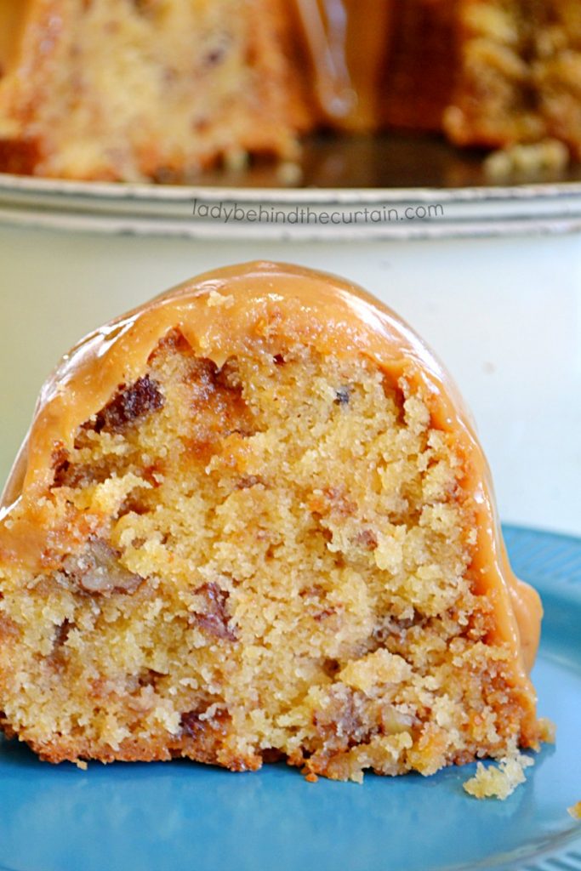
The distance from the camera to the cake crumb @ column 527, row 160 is 48.3 cm.
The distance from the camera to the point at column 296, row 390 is 31.0 cm.
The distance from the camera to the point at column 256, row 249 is 42.1 cm.
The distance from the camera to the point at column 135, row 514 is 31.1 cm.
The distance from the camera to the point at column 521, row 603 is 31.8 cm.
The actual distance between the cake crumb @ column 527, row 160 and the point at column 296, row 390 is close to 19.2 cm.
